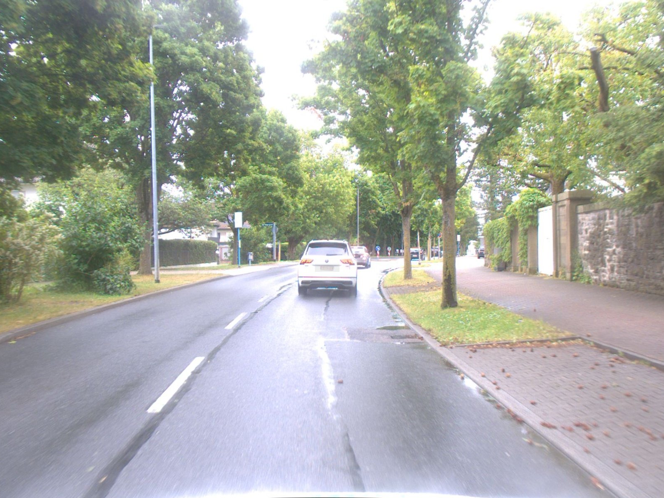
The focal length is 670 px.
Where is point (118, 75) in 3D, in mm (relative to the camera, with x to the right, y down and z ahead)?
(-4240, -3278, 13190)

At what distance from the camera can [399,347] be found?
10.7 meters

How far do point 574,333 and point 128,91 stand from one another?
8.84 meters

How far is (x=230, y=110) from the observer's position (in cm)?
2861

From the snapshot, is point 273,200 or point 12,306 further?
point 273,200

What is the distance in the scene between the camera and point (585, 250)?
60.8 ft

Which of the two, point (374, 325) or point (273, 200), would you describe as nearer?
point (374, 325)

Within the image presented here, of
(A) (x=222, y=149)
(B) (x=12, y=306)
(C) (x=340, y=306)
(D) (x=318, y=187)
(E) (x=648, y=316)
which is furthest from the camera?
(D) (x=318, y=187)

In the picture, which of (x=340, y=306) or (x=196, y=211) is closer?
(x=340, y=306)

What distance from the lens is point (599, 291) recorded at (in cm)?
1633

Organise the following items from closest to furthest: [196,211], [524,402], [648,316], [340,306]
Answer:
[524,402]
[648,316]
[340,306]
[196,211]

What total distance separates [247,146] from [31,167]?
1688 cm

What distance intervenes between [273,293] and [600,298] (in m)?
10.5

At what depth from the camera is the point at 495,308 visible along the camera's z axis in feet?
45.7

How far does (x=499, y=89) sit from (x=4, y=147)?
30.8ft

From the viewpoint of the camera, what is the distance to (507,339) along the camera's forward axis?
33.5ft

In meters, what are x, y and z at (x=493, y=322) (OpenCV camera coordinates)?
(2.90, 1.25, 12.11)

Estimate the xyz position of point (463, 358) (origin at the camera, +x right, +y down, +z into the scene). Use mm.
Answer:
(1833, 1458, 9365)

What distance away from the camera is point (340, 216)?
253ft

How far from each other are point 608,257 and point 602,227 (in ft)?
2.94

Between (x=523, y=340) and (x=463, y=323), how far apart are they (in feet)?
7.84

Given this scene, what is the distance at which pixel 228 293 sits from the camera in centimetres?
2129

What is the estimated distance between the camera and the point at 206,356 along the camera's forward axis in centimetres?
941
